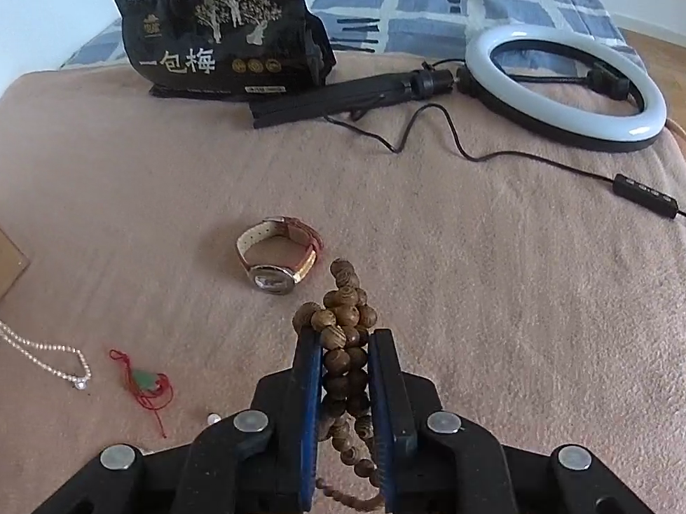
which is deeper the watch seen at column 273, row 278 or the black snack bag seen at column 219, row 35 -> The black snack bag sits farther back.
